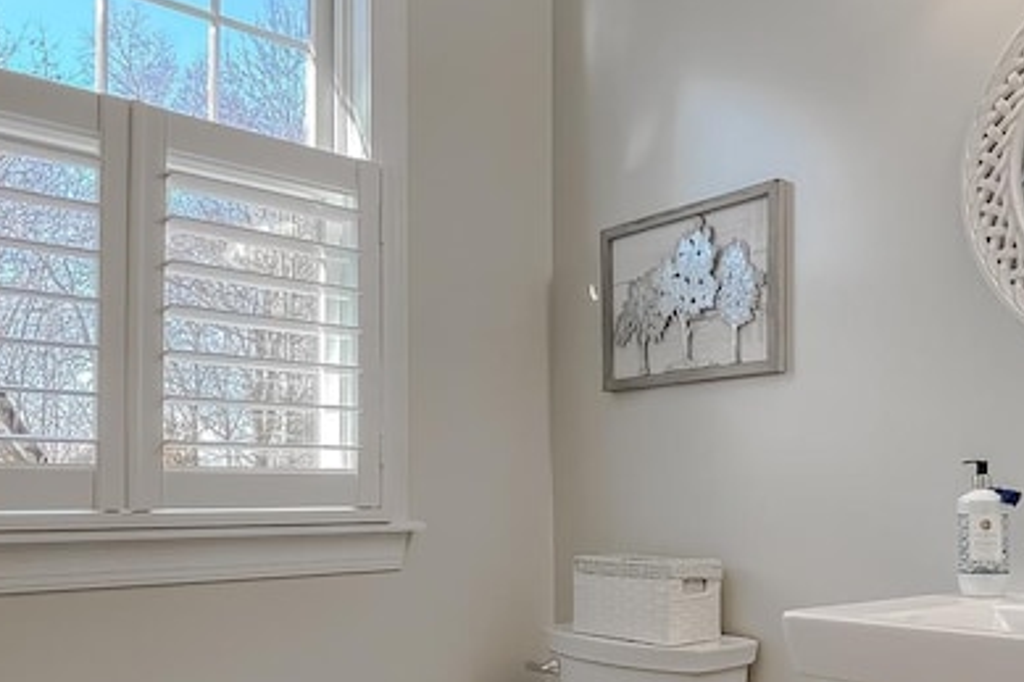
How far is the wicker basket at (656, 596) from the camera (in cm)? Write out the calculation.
Opposite edges: (572, 600), (721, 603)
Actual span ≈ 27.1 cm
Span in pixels = √((721 − 572)² + (603 − 600)²) = 149 px
Focal length ≈ 1000 px
Depth = focal length × actual span ÷ span in pixels = 1000 × 27.1 ÷ 149 = 181.9 cm
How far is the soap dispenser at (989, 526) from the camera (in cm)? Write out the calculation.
Opposite edges: (987, 461), (968, 595)
Actual span ≈ 19.2 cm
Span in pixels = √((987 − 968)² + (595 − 461)²) = 135 px
Depth = focal length × actual span ÷ span in pixels = 1000 × 19.2 ÷ 135 = 142.2 cm
